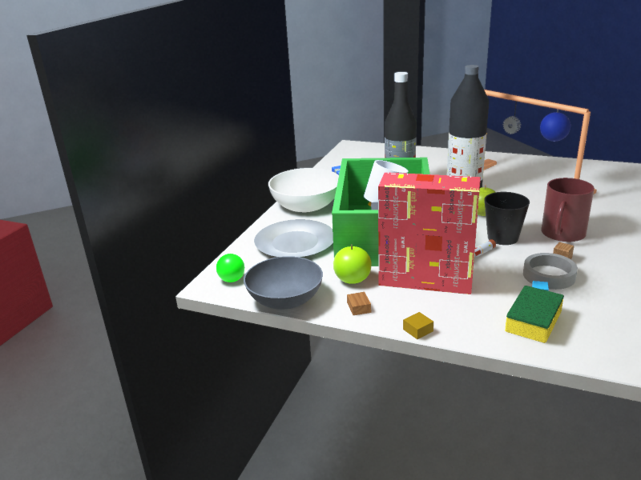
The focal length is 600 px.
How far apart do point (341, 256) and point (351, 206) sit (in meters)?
0.350

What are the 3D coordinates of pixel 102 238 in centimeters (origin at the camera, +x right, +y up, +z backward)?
(-43.2, 0.2, -119.6)

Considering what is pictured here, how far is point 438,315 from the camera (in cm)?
105.8

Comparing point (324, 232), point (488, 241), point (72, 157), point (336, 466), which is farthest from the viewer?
point (336, 466)

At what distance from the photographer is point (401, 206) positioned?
1061mm

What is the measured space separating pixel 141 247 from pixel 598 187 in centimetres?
110.7

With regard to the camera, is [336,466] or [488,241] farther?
[336,466]

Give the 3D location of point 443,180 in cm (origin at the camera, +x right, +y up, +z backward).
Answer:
(21.7, 10.5, -106.1)

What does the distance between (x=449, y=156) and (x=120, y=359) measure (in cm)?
89.1

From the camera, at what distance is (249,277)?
112.8 cm

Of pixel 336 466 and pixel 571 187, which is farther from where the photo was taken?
pixel 336 466

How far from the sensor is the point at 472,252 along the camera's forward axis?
106.8 cm

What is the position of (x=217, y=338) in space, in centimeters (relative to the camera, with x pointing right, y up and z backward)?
(-28.8, -27.4, -168.5)

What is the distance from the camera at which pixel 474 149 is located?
4.661 feet

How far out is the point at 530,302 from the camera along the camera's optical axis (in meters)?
1.019

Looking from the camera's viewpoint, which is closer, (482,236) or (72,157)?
(72,157)

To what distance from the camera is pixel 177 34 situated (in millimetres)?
1332

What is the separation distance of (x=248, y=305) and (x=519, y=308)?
478mm

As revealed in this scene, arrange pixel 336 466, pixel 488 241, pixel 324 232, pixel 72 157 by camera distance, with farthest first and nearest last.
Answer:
pixel 336 466, pixel 324 232, pixel 488 241, pixel 72 157

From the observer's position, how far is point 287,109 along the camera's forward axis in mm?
1909

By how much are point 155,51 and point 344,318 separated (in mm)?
695

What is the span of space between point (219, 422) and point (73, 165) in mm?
957

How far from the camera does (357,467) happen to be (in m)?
1.950
